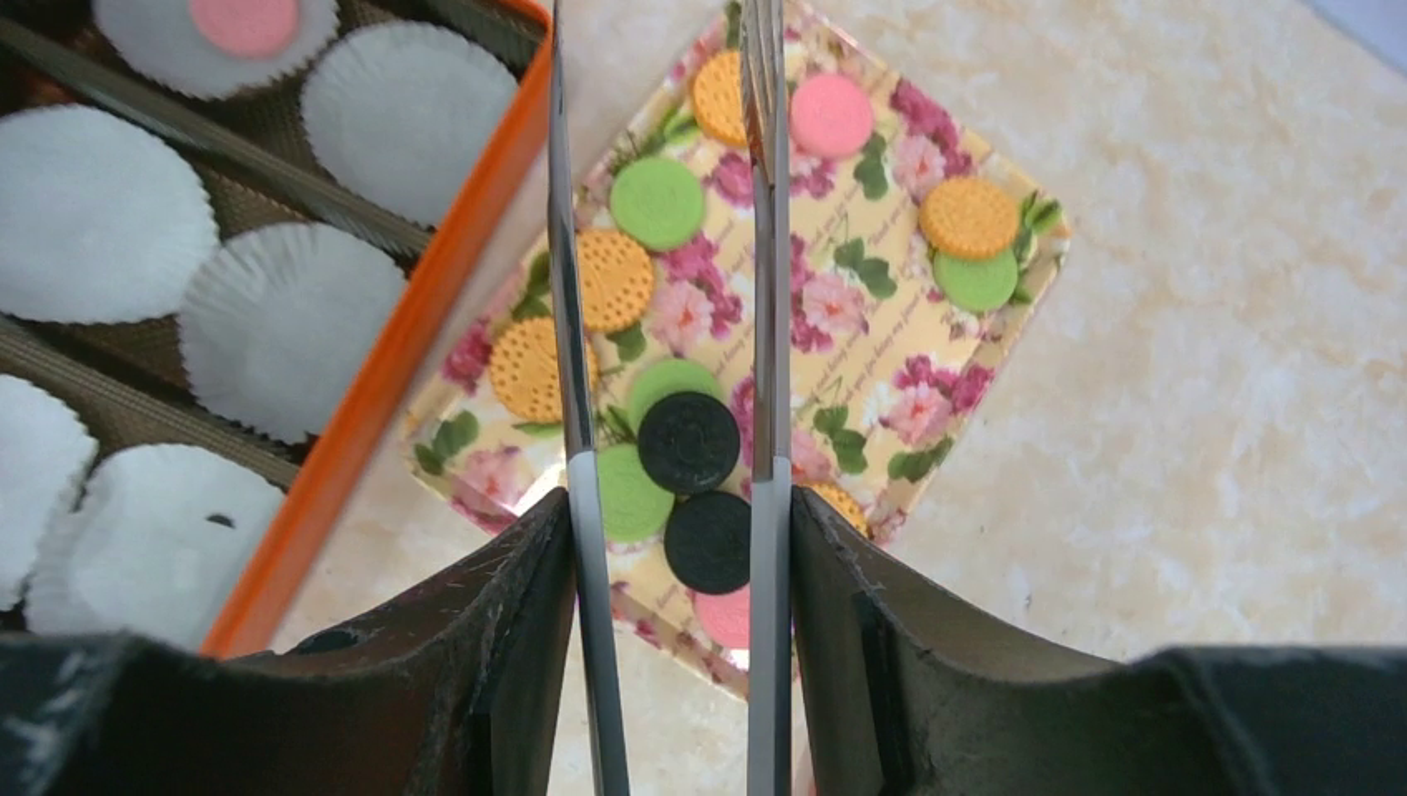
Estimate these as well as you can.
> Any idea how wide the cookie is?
Looks like 4.5 centimeters.
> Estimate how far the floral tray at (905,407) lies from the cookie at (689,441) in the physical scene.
About 11.6 centimeters.
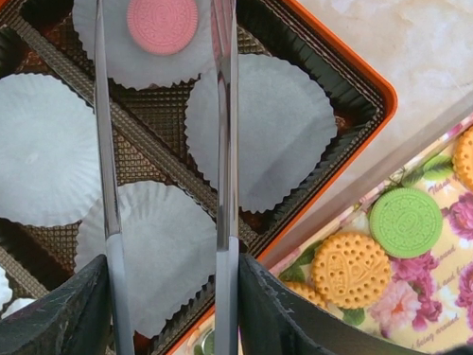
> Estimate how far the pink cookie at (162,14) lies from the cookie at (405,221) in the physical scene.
About 20.1 centimeters.
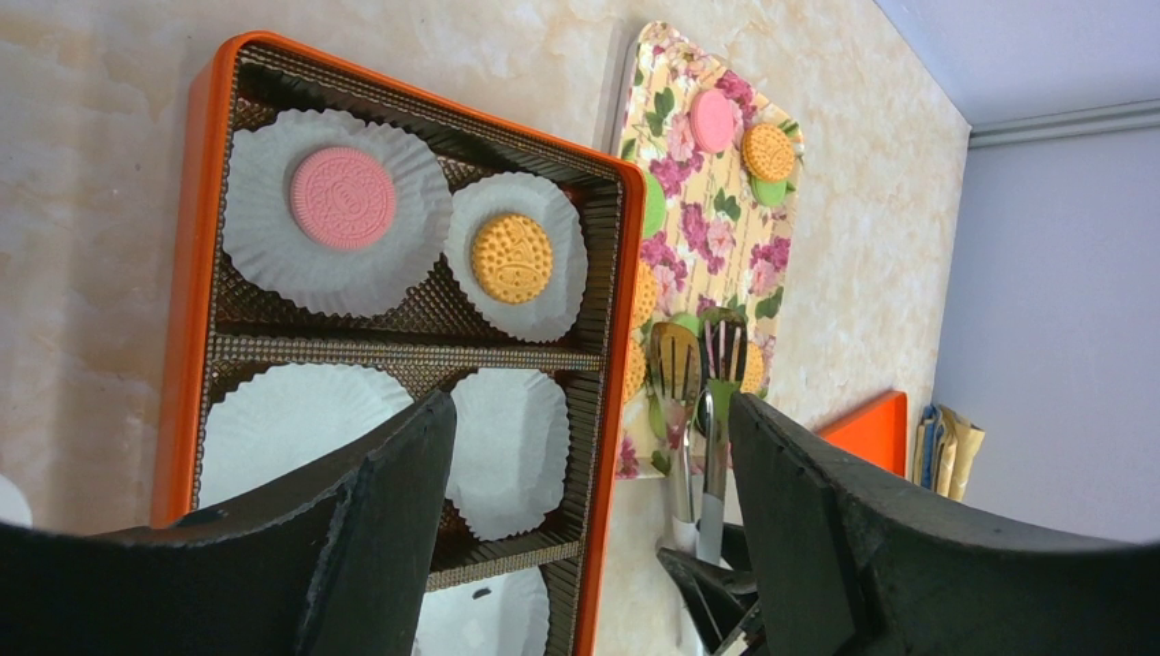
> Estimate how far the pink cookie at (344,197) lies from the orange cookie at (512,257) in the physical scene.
About 9.0 centimeters.
